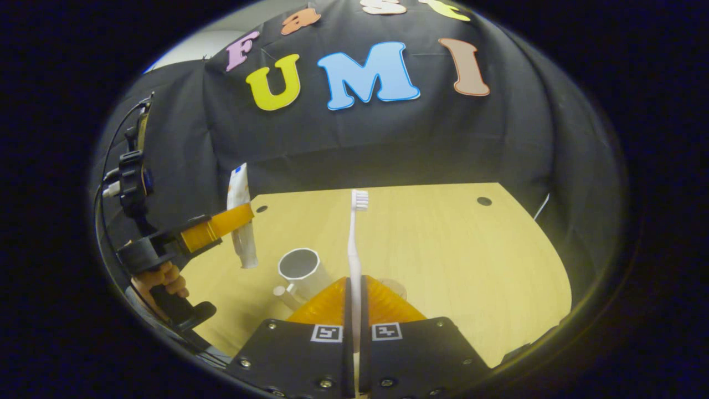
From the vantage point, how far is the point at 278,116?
0.659 meters

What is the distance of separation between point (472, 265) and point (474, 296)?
0.083m

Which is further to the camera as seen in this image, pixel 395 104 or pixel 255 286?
pixel 395 104

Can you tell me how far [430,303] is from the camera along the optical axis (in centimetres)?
24.6

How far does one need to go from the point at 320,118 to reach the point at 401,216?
0.528m

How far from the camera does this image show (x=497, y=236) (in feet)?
1.098

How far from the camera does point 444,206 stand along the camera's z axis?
0.497 meters

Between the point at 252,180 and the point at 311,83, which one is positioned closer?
the point at 311,83

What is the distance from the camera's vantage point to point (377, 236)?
1.426 ft

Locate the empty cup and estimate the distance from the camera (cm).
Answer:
[301, 270], 31.0 cm

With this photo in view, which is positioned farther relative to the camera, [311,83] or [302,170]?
[302,170]

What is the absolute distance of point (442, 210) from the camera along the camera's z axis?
18.98 inches

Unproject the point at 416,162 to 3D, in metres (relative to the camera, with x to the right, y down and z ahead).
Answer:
(0.229, -0.182, 0.624)

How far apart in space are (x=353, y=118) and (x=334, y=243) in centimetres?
50.6

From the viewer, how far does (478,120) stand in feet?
1.455

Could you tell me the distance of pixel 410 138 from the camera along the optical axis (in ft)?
1.894

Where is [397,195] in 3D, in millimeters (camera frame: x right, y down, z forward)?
(147, -38, 608)

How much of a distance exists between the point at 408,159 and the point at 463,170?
0.744ft
